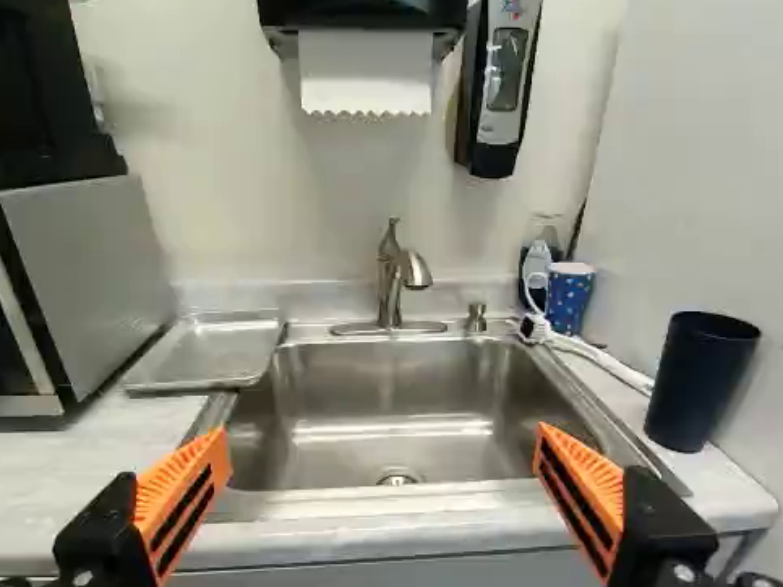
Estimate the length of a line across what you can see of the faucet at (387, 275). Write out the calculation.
Physical size ~ 20.5 cm
Opposite edges: (386, 231), (389, 330)
Size in pixels = sqrt((389 - 386)**2 + (330 - 231)**2) = 99 px
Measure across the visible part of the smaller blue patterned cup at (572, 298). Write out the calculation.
Physical size ~ 7.8 cm
Opposite edges: (549, 296), (589, 300)
Size in pixels = sqrt((589 - 549)**2 + (300 - 296)**2) = 40 px
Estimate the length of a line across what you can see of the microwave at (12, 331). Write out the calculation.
Physical size ~ 29.7 cm
Opposite edges: (1, 192), (19, 415)
Size in pixels = sqrt((19 - 1)**2 + (415 - 192)**2) = 224 px
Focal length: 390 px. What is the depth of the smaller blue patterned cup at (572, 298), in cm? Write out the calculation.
Depth = focal length * physical size / size in pixels = 390 * 7.8 / 40 = 76.0 cm
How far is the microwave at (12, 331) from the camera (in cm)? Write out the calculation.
Depth = focal length * physical size / size in pixels = 390 * 29.7 / 224 = 51.7 cm
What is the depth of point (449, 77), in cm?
75.4
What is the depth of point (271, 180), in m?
0.819
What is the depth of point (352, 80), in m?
0.590
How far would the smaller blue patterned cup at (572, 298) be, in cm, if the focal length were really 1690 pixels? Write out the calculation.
Depth = focal length * physical size / size in pixels = 1690 * 7.8 / 40 = 329.6 cm
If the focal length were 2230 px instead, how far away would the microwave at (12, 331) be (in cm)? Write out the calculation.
Depth = focal length * physical size / size in pixels = 2230 * 29.7 / 224 = 295.7 cm
